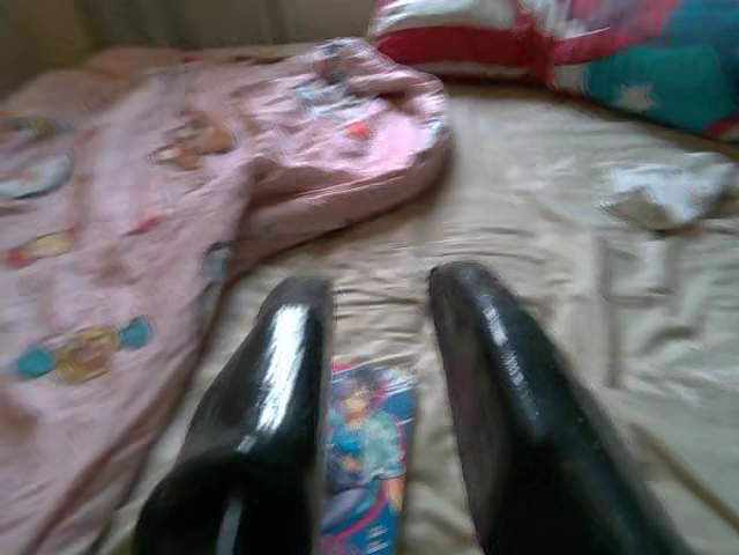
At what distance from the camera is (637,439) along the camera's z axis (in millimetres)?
412

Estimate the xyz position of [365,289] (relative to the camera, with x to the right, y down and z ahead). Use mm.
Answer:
(-5, 22, 601)

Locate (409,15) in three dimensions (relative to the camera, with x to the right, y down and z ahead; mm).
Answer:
(88, -559, 1003)

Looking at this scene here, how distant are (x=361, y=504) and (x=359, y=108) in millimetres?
808

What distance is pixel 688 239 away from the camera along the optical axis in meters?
0.614

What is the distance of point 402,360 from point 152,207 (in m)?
0.513

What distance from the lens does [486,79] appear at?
1033 millimetres

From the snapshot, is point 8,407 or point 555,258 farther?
point 555,258

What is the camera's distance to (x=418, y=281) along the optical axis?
1.984ft

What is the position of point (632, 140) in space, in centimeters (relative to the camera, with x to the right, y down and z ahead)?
(46.3, -23.2, 80.8)

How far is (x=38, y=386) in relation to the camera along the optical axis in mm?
479

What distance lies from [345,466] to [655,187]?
59.9 cm

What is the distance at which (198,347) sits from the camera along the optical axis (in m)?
0.516

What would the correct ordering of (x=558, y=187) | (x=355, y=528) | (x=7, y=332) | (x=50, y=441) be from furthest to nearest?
(x=558, y=187)
(x=7, y=332)
(x=50, y=441)
(x=355, y=528)

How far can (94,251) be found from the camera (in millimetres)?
647

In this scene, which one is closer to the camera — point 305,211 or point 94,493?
point 94,493

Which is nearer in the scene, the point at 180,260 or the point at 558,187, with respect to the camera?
the point at 180,260

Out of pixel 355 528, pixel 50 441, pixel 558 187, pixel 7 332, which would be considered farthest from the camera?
pixel 558 187

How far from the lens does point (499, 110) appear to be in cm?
92.5

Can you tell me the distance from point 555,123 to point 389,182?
0.395 metres

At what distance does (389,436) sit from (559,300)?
0.275 metres

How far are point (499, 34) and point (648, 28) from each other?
27.4cm

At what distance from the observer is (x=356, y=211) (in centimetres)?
69.2
